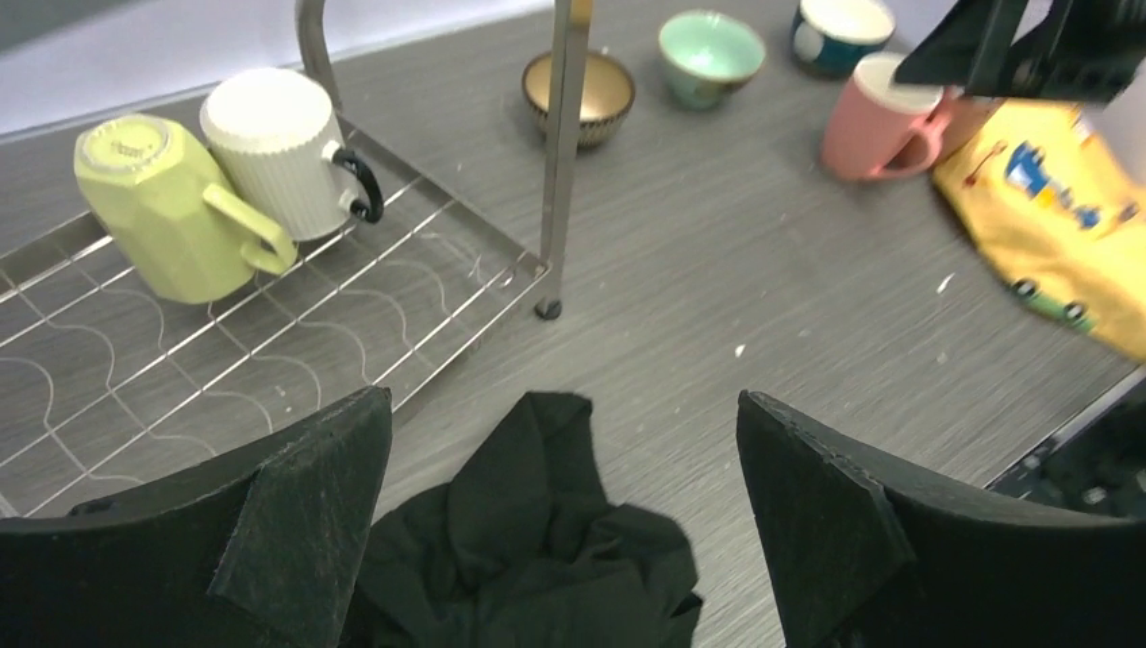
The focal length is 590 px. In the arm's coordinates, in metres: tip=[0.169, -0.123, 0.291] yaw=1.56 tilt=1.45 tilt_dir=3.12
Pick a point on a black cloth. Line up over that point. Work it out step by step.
Black cloth: at (526, 542)
Where the gripper would land: (537, 559)
Error right in the picture ≈ -0.006 m
Error up in the picture ≈ 0.017 m
Picture right, in the arm's axes = (cos(yaw), sin(yaw)) = (cos(1.56), sin(1.56)) = (0.011, 1.000)
Picture up, in the arm's axes = (-sin(yaw), cos(yaw)) = (-1.000, 0.011)
Move = error right · picture right + error up · picture up = -0.006 · (0.011, 1.000) + 0.017 · (-1.000, 0.011) = (-0.017, -0.006) m
Goal = tip + move = (0.169, -0.123) + (-0.017, -0.006) = (0.152, -0.129) m
Length of the move = √((-0.017)² + (-0.006)²) = 0.018 m
Lined up before the move (within 0.02 m)? 0.018 < 0.02, so yes
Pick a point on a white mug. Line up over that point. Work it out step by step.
White mug: at (277, 135)
Where the gripper would land: (537, 559)
Error right in the picture ≈ -0.184 m
Error up in the picture ≈ 0.253 m
Picture right, in the arm's axes = (cos(yaw), sin(yaw)) = (cos(1.56), sin(1.56)) = (0.011, 1.000)
Picture up, in the arm's axes = (-sin(yaw), cos(yaw)) = (-1.000, 0.011)
Move = error right · picture right + error up · picture up = -0.184 · (0.011, 1.000) + 0.253 · (-1.000, 0.011) = (-0.255, -0.181) m
Goal = tip + move = (0.169, -0.123) + (-0.255, -0.181) = (-0.086, -0.304) m
Length of the move = √((-0.255)² + (-0.181)²) = 0.313 m
Lined up before the move (within 0.02 m)? 0.313 ≥ 0.02, so no
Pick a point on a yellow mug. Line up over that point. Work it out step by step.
Yellow mug: at (162, 203)
Where the gripper would land: (537, 559)
Error right in the picture ≈ -0.235 m
Error up in the picture ≈ 0.188 m
Picture right, in the arm's axes = (cos(yaw), sin(yaw)) = (cos(1.56), sin(1.56)) = (0.011, 1.000)
Picture up, in the arm's axes = (-sin(yaw), cos(yaw)) = (-1.000, 0.011)
Move = error right · picture right + error up · picture up = -0.235 · (0.011, 1.000) + 0.188 · (-1.000, 0.011) = (-0.191, -0.233) m
Goal = tip + move = (0.169, -0.123) + (-0.191, -0.233) = (-0.022, -0.356) m
Length of the move = √((-0.191)² + (-0.233)²) = 0.301 m
Lined up before the move (within 0.02 m)? 0.301 ≥ 0.02, so no
